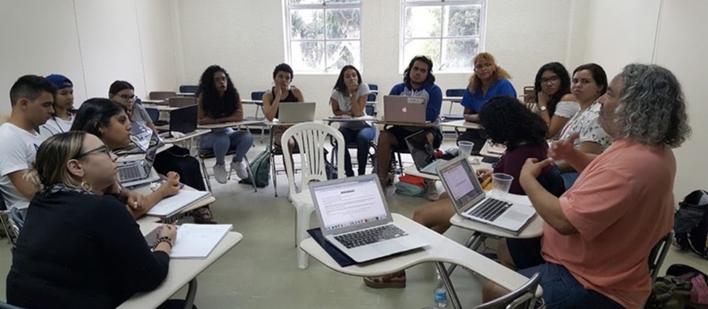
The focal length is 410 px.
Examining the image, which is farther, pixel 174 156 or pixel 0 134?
pixel 174 156

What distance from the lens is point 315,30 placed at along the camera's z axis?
6848mm

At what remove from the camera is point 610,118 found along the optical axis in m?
1.40

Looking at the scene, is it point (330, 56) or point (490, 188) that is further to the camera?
point (330, 56)

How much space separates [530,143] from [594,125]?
67 cm

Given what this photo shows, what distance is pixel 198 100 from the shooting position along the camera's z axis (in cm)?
403

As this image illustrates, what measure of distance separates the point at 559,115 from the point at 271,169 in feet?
8.99

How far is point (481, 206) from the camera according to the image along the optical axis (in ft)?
5.72

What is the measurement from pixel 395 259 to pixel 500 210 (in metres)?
0.63

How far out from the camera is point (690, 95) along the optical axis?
124 inches

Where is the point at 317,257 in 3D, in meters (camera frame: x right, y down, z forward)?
(-0.12, 0.33, 1.32)

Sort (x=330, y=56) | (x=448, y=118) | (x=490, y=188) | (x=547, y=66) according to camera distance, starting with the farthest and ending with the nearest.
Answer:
(x=330, y=56) → (x=448, y=118) → (x=547, y=66) → (x=490, y=188)

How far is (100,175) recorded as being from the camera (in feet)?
4.15

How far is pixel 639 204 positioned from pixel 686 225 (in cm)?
196

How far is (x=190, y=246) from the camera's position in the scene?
4.74 ft

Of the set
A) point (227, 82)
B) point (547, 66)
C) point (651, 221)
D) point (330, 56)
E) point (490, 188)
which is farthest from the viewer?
point (330, 56)

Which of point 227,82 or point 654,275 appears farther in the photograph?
point 227,82

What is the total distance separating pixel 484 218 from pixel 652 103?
68 cm

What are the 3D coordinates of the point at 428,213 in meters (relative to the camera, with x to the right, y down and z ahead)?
(0.40, 0.32, 2.20)

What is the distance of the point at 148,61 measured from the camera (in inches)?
249

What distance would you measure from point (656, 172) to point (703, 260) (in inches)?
78.2

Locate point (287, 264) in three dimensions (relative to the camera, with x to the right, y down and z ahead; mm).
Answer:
(-432, 712, 2641)

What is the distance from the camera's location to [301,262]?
8.47 feet
